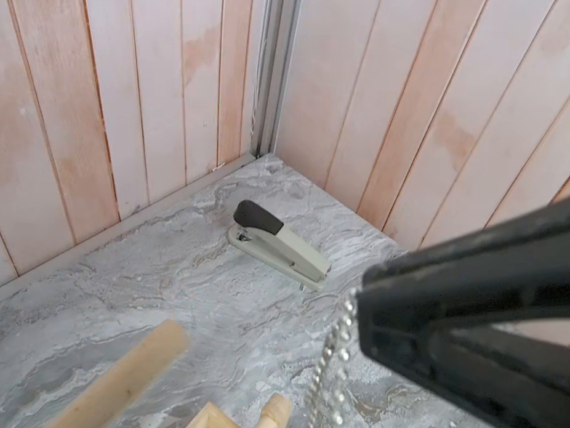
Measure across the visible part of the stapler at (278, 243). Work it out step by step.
Real size: about 14.0 cm
Edges: (233, 218), (327, 271)
Size in pixels = sqrt((327 - 233)^2 + (271 - 218)^2) = 108 px
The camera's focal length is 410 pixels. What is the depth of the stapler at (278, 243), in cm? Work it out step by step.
Depth = focal length * real size / size in pixels = 410 * 14.0 / 108 = 53.1 cm
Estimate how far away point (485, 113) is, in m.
0.531
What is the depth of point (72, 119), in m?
0.441
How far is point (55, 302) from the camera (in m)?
0.456
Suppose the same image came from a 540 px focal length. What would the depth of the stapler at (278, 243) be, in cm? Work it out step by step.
Depth = focal length * real size / size in pixels = 540 * 14.0 / 108 = 70.0 cm
